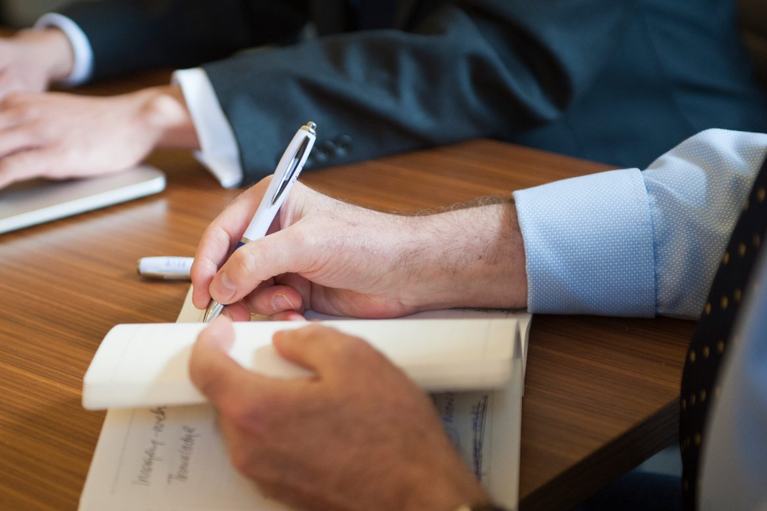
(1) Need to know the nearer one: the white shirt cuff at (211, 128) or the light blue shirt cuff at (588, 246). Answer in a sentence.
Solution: Of the light blue shirt cuff at (588, 246) and the white shirt cuff at (211, 128), the one nearer the lens is the light blue shirt cuff.
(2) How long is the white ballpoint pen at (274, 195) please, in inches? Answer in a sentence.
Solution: Taking its longest dimension, the white ballpoint pen at (274, 195) measures about 5.0 in.
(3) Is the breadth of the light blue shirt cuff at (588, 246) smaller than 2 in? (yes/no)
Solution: no
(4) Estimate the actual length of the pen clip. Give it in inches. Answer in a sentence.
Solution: Judging from the image, the pen clip is about 1.7 in long.
